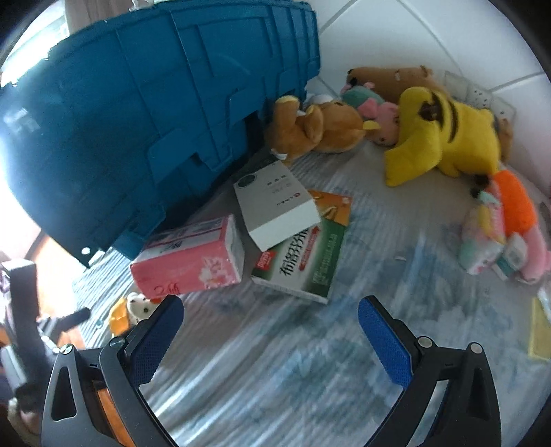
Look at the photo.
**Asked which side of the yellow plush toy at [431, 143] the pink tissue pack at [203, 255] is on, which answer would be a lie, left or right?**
right

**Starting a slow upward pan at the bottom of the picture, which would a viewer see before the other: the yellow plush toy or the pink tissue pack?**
the pink tissue pack

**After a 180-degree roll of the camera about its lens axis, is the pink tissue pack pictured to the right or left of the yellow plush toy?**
right

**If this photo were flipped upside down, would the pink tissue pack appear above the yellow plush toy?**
yes

